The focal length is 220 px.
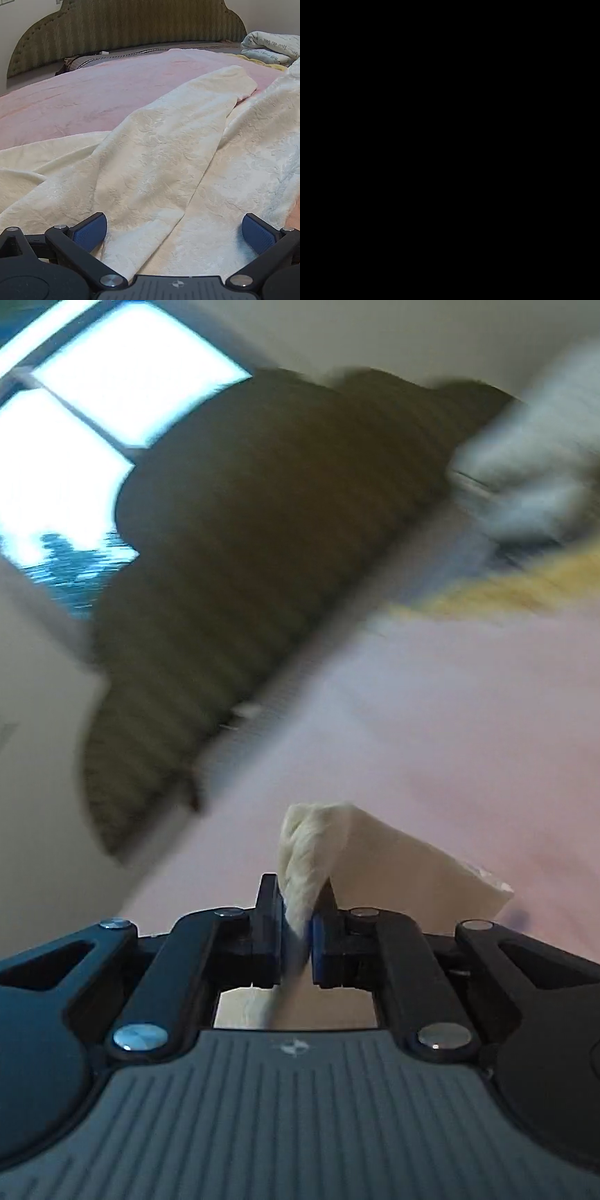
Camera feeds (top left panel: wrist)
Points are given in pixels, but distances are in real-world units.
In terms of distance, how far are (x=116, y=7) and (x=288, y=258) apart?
1668 millimetres

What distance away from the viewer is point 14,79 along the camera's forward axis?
1213mm

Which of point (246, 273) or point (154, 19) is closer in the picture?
point (246, 273)

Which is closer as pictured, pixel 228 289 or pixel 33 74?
pixel 228 289

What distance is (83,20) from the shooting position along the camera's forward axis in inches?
50.13

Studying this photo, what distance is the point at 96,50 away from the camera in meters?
1.412

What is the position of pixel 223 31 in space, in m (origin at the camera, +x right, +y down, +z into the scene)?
(0.654, -1.138, 1.821)

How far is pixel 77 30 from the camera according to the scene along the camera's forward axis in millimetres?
1280

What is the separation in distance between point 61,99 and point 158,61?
0.311 meters

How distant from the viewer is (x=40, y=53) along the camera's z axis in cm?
121.5

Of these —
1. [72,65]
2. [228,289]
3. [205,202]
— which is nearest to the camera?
[228,289]

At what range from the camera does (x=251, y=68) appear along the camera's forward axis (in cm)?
57.2

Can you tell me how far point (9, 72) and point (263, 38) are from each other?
4.798ft

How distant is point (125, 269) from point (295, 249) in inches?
3.71

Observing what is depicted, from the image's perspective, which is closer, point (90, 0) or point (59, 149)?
point (59, 149)

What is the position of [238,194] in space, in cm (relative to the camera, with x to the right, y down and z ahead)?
(7.0, 3.6, 16.7)

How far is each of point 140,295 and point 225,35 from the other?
88.27 inches

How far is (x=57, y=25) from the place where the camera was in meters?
1.201

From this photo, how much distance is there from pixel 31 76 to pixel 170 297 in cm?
153.9

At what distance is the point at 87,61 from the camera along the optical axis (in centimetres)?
112.6

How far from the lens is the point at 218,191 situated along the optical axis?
0.173 meters

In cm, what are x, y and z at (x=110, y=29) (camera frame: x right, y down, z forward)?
(-29.9, -84.1, 139.5)

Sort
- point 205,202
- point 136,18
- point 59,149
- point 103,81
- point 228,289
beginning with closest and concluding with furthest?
point 228,289
point 205,202
point 59,149
point 103,81
point 136,18
